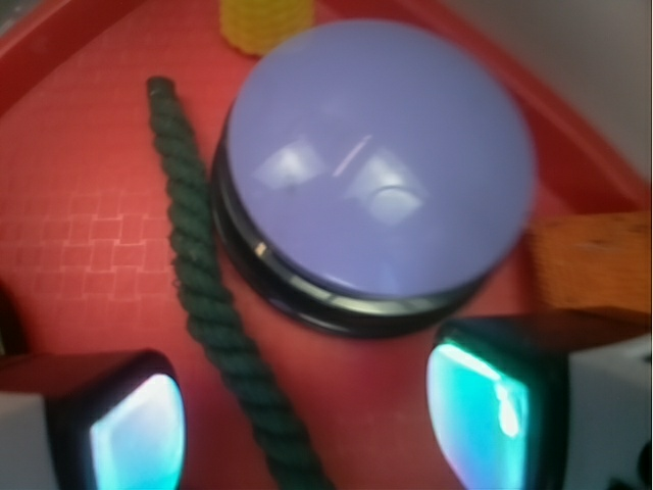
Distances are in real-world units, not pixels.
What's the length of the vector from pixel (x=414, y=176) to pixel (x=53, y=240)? About 108mm
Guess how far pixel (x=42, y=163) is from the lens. About 107mm
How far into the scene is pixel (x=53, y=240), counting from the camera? About 101mm
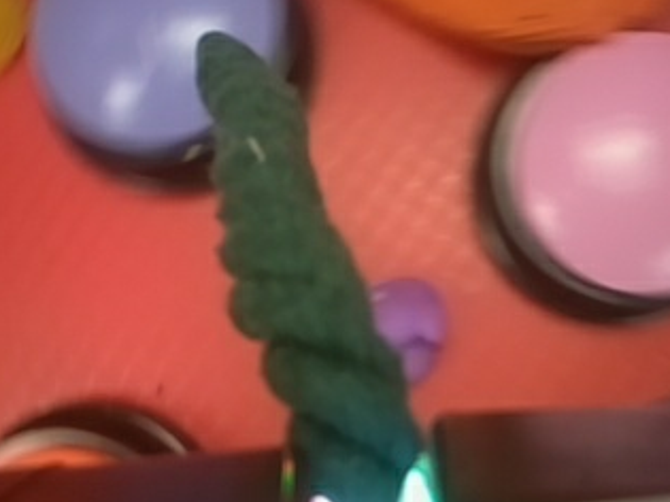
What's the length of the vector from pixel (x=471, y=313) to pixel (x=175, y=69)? About 110mm
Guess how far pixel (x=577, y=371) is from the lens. About 209mm
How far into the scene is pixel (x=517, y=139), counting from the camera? About 192mm
